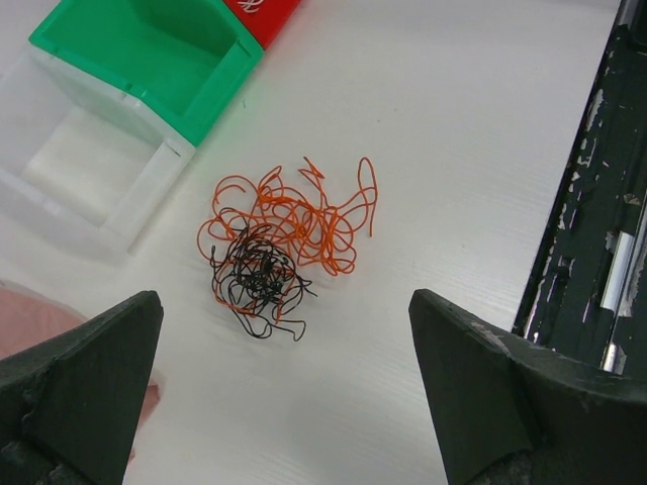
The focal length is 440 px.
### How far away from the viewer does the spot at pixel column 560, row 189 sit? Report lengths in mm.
402 millimeters

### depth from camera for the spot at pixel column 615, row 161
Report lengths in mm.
405 millimeters

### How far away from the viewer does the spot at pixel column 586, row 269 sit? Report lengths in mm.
379 millimeters

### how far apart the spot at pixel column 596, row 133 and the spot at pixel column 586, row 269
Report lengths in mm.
129 millimeters

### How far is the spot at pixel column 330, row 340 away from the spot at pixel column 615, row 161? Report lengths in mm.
298 millimeters

